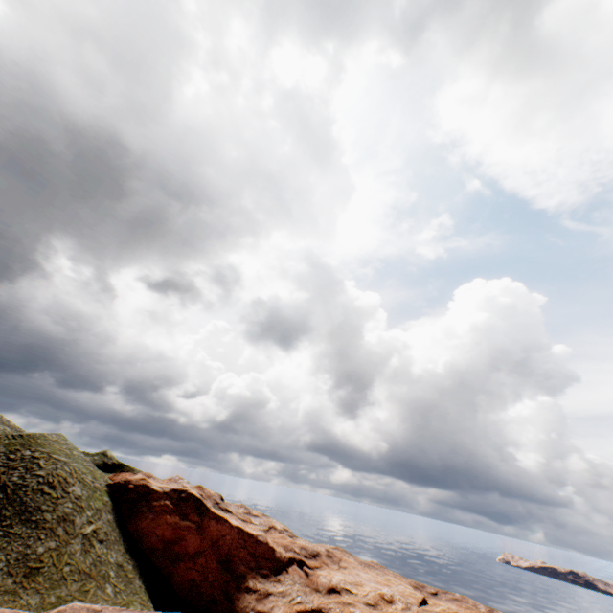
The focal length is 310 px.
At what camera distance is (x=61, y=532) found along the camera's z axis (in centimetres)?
2723

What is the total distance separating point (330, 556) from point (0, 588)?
141 ft

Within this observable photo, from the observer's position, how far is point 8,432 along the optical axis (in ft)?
178

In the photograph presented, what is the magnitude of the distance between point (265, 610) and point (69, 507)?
2297 cm

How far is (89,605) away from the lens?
70.7 ft

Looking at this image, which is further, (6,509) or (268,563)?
(268,563)

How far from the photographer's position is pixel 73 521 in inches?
1135

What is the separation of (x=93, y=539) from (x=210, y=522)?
1250 cm

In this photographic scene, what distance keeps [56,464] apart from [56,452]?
13.7 ft

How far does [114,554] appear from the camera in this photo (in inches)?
1173

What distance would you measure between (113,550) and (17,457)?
13639 mm

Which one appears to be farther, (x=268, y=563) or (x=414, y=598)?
(x=414, y=598)

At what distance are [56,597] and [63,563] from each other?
2.88 meters

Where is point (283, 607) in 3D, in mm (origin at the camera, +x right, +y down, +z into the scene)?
(-2562, 32894, 33469)

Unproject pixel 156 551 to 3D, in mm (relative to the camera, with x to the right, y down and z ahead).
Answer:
(-16643, 27172, 34031)

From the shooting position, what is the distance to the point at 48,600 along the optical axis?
2209 centimetres

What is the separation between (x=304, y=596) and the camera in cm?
3534

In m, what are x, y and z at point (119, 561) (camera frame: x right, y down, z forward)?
(-18.02, 24.57, 29.50)

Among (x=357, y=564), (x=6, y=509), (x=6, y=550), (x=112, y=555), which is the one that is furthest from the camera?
(x=357, y=564)

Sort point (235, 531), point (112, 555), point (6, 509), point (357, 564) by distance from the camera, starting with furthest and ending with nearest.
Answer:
1. point (357, 564)
2. point (235, 531)
3. point (112, 555)
4. point (6, 509)

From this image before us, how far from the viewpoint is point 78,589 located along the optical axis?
2406cm

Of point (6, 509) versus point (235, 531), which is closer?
point (6, 509)

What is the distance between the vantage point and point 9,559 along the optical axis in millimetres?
22938
